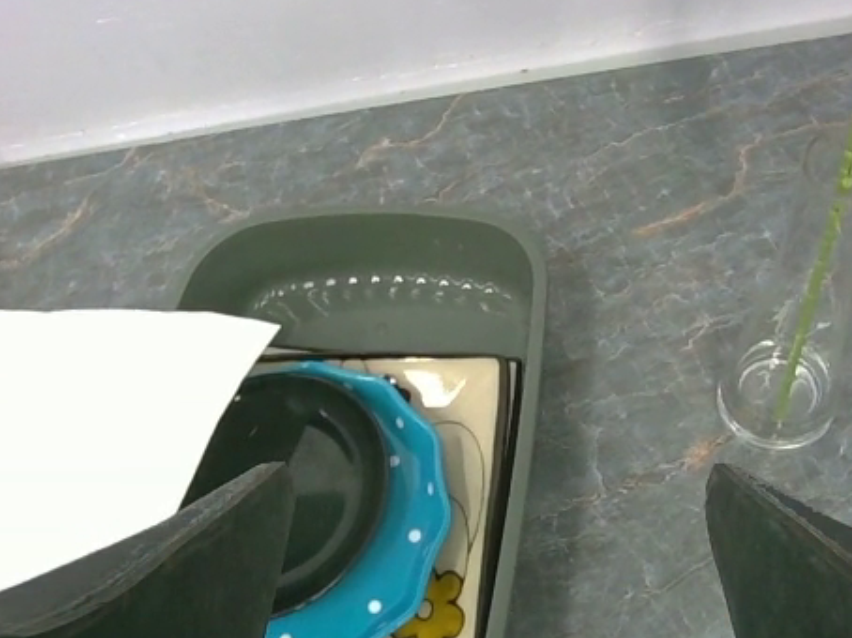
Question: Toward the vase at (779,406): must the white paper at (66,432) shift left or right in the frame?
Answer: right

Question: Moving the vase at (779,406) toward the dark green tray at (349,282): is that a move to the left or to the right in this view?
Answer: left

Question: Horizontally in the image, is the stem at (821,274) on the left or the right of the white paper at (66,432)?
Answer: right

